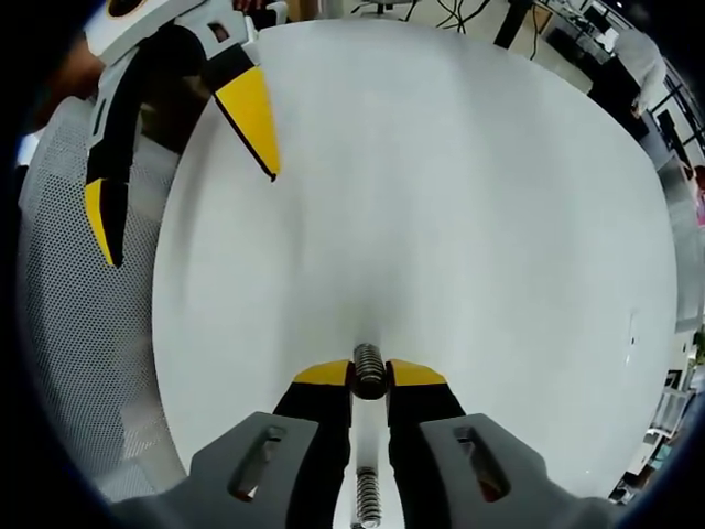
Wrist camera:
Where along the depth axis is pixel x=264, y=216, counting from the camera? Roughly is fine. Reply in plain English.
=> Close to 15 cm.
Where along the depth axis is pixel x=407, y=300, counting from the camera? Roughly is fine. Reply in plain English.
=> Close to 14 cm.
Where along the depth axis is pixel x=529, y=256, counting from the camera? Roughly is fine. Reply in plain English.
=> Close to 15 cm.
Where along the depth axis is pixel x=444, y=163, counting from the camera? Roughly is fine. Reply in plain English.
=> Close to 16 cm.
